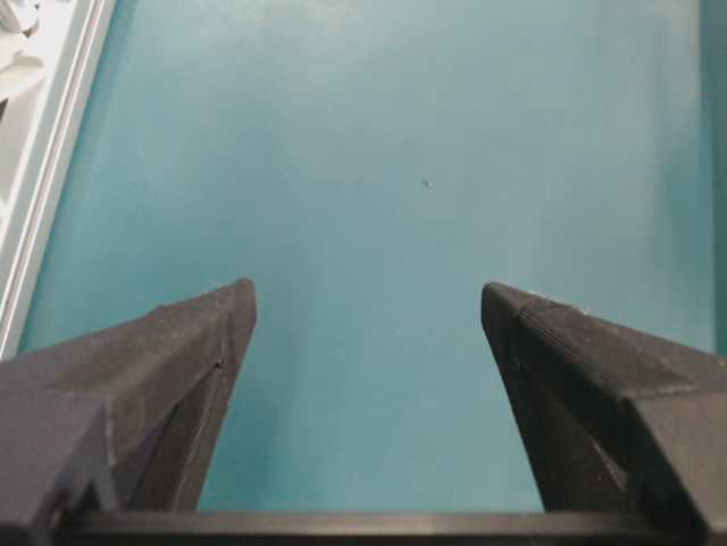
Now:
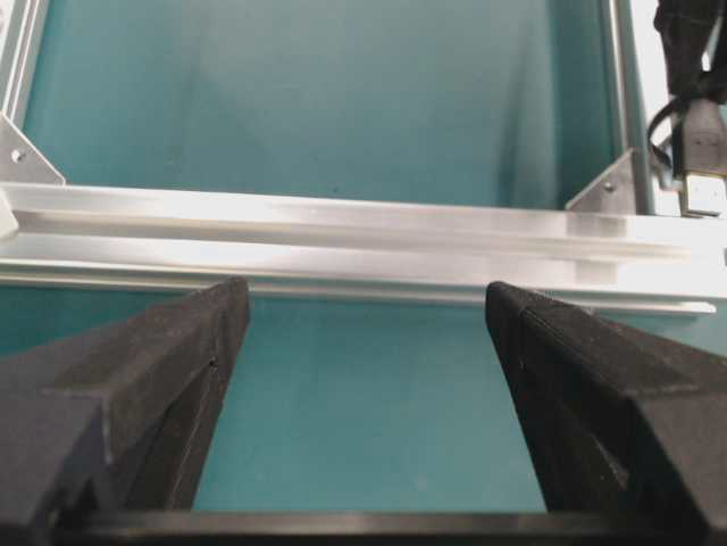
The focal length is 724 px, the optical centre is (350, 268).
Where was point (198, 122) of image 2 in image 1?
[227, 447]
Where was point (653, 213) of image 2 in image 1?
out of view
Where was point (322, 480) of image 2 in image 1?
out of view
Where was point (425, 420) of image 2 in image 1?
out of view
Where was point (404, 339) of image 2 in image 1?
out of view
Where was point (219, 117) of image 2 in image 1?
[256, 442]
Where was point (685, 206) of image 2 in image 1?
out of view
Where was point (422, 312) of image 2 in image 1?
out of view
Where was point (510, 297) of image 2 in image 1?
on the gripper
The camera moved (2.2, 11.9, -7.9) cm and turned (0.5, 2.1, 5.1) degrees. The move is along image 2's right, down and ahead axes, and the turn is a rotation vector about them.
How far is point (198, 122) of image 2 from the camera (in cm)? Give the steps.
In image 1: (227, 447)
Lens distortion: small
Without the rotation = (227, 447) rotated by (-0.5, -2.1, -5.1) degrees = (216, 466)
Parallax in y = 466 - 122 = 344 px
Pixels from centre = 466 - 268 = 198 px
Depth = (focal length × move down - pixels from centre × move ahead) / parallax = (724 × 11.9 - 198 × (-7.9)) / 344 = (8615.6 - (-1564.2)) / 344 = 10179.8 / 344 = 29.6 cm
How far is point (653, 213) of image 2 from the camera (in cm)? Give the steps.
In image 1: out of view, so can't triangulate
Estimated depth ≈ 26.5 cm
